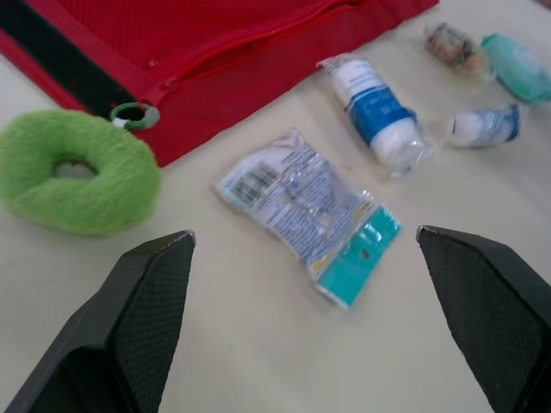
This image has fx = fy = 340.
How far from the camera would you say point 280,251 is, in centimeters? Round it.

~17 centimeters.

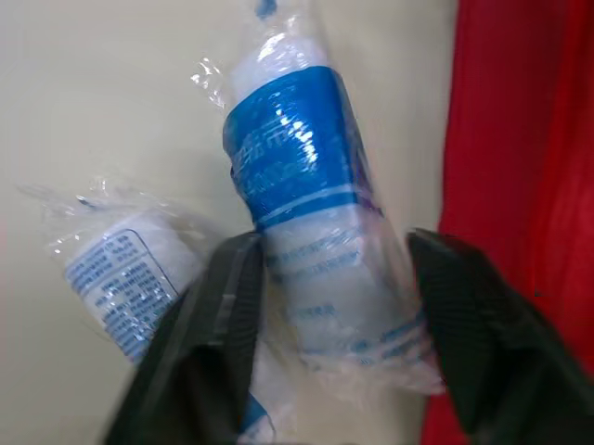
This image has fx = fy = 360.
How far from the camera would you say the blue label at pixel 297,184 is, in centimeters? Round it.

~9 centimeters.

